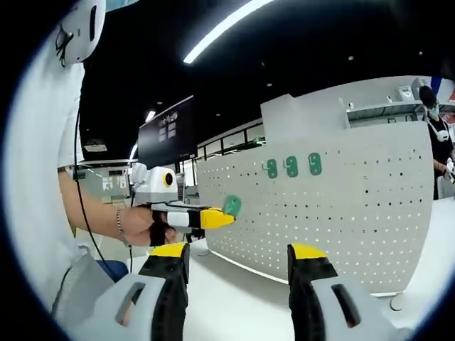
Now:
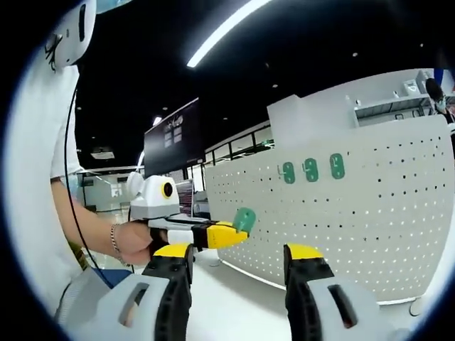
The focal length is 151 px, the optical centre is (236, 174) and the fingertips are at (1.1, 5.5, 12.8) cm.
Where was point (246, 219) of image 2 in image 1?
[233, 205]
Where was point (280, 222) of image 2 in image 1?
[264, 213]
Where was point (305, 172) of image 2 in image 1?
[286, 169]
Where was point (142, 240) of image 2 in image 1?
[145, 222]
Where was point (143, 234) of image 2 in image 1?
[146, 217]
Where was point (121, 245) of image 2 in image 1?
[126, 226]
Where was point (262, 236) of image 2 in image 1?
[248, 226]
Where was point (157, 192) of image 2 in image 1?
[160, 181]
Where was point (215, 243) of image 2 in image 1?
[206, 224]
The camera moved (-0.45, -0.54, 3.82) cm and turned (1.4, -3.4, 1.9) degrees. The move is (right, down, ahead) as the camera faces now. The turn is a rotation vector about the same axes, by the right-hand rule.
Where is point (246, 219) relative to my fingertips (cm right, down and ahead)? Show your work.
Same point in image 1: (233, 205)
Lens distortion: too large to triangulate
Depth by eye ≈ 17.8 cm
Right of the camera ≈ 1.3 cm
Down from the camera ≈ 5.5 cm
Offset = (right, down, depth) - fingertips = (1.3, 5.5, 17.8) - (1.1, 5.5, 12.8) = (0.2, 0.0, 5.0) cm
Between the fingers? no
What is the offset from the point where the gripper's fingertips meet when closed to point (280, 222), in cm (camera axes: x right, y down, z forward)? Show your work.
Same point in image 1: (264, 213)
Lens distortion: small
Corrected for the turn = (264, 213) rotated by (-1.4, 3.4, -1.9) degrees = (275, 216)
Parallax in y = 216 - 222 = -6 px, too small to triangulate
Depth by eye ≈ 32.2 cm
Right of the camera ≈ 10.1 cm
Down from the camera ≈ 11.0 cm
Offset = (right, down, depth) - fingertips = (10.1, 11.0, 32.2) - (1.1, 5.5, 12.8) = (9.0, 5.5, 19.4) cm
Between the fingers? no
